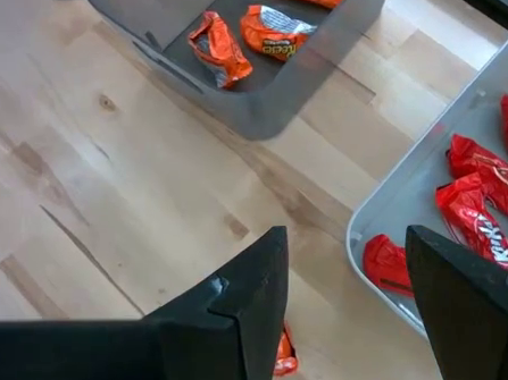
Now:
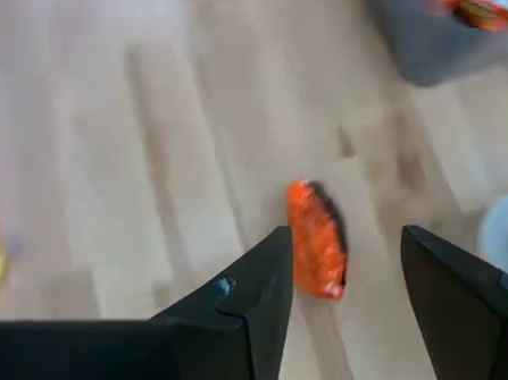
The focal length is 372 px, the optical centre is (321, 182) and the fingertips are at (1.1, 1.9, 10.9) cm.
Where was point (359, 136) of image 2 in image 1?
[241, 212]
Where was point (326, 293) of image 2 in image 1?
[280, 371]
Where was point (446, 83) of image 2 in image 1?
[293, 119]
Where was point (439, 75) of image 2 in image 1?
[284, 118]
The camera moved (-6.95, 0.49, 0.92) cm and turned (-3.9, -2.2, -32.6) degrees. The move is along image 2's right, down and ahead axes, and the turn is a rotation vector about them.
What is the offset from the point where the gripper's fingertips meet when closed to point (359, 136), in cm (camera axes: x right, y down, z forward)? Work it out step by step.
Match in image 1: (241, 212)
Lens distortion: small
Corrected for the turn = (241, 212) rotated by (3.9, 2.2, 32.6) degrees = (258, 144)
Disparity in x = 258 − 359 = -101 px
Pixels from centre = 258 − 321 = -63 px
Depth = (focal length × move right − pixels from centre × move ahead) ÷ disparity = (372 × (-6.95) − (-63) × 0.92) ÷ (-101) = (-2585.4 − (-57.96)) ÷ (-101) = -2527.44 ÷ (-101) = 25.0 cm
Right of the camera = (x − centre x) × depth ÷ focal length = (359 − 321) × 25.0 ÷ 372 = 2.6 cm
Down from the camera = (y − centre y) × depth ÷ focal length = (136 − 182) × 25.0 ÷ 372 = -3.1 cm
From the fingertips = (right, down, depth) − fingertips = (2.6, -3.1, 25.0) − (1.1, 1.9, 10.9) = (1.5, -5.0, 14.1) cm
Between the fingers? no
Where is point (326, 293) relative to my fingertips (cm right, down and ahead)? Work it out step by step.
Match in image 1: (280, 371)
Lens distortion: small
Corrected for the turn = (280, 371) rotated by (3.9, 2.2, 32.6) degrees = (210, 295)
Disparity in x = 210 − 326 = -116 px
Pixels from centre = 210 − 321 = -111 px
Depth = (focal length × move right − pixels from centre × move ahead) ÷ disparity = (372 × (-6.95) − (-111) × 0.92) ÷ (-116) = (-2585.4 − (-102.12)) ÷ (-116) = -2483.28 ÷ (-116) = 21.4 cm
Right of the camera = (x − centre x) × depth ÷ focal length = (326 − 321) × 21.4 ÷ 372 = 0.3 cm
Down from the camera = (y − centre y) × depth ÷ focal length = (293 − 182) × 21.4 ÷ 372 = 6.4 cm
From the fingertips = (right, down, depth) − fingertips = (0.3, 6.4, 21.4) − (1.1, 1.9, 10.9) = (-0.8, 4.5, 10.5) cm
Between the fingers? no
